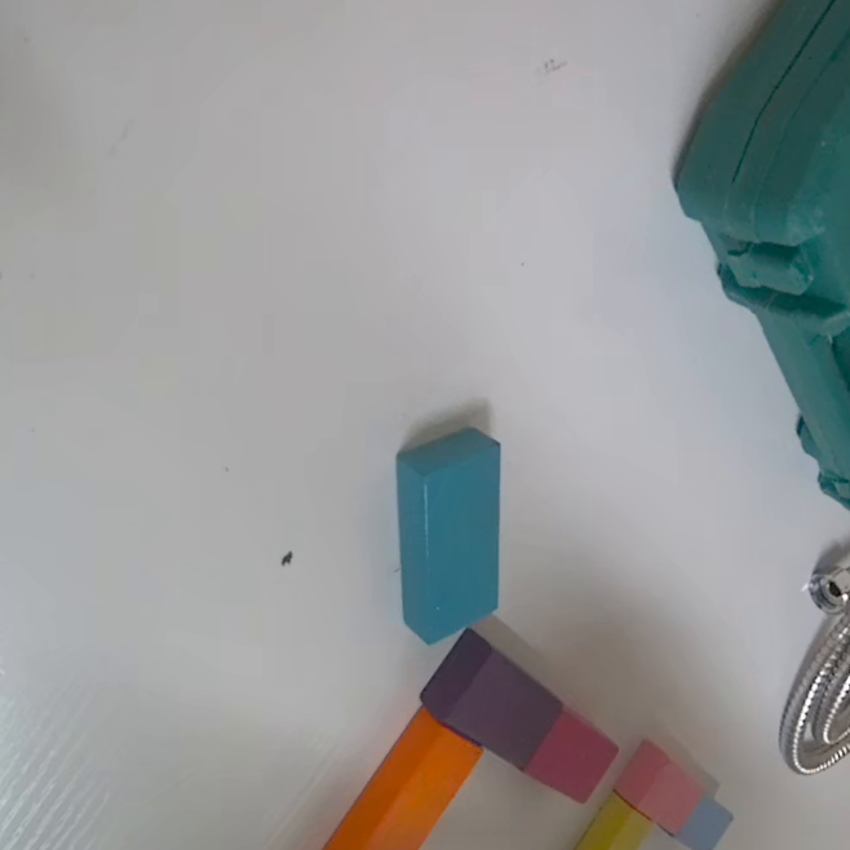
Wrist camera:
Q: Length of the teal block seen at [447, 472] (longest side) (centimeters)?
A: I'd guess 6 centimeters.
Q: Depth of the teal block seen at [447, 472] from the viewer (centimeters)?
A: 25 centimeters.
